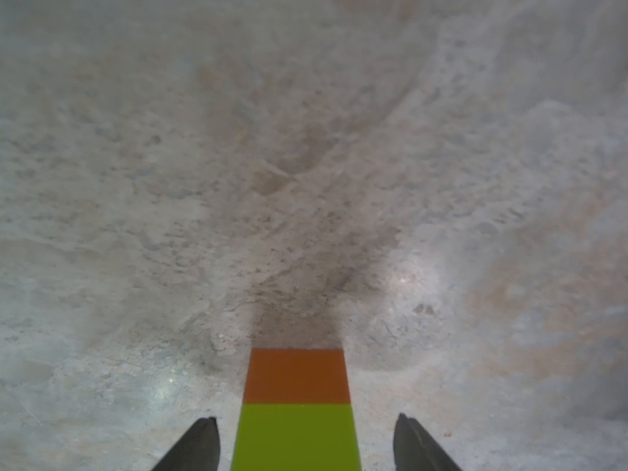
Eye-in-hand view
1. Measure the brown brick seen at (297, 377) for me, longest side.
30 mm
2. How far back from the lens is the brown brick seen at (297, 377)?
89 mm
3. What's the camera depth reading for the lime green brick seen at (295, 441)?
76 mm
